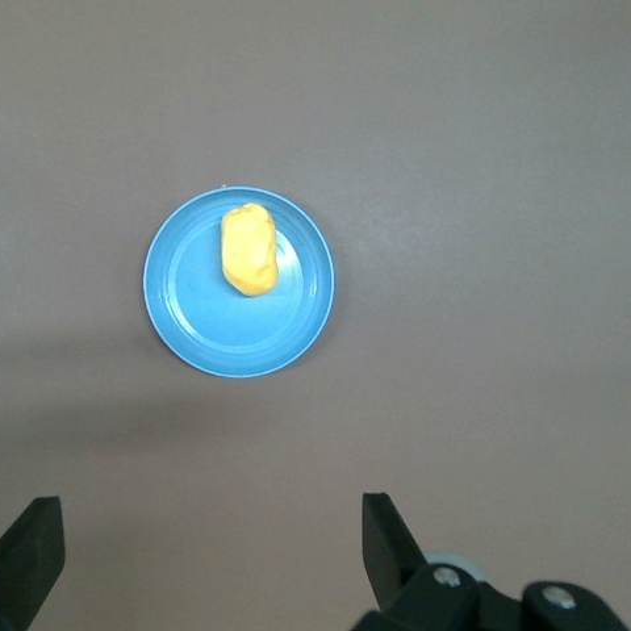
Input: Range to the plate at [230, 334], in centimeters?
Output: About 54.6 cm.
Input: Set the gripper width for the plate at [230, 334]: how wide is it, in centimeters?
Output: Looks like 19.7 cm.
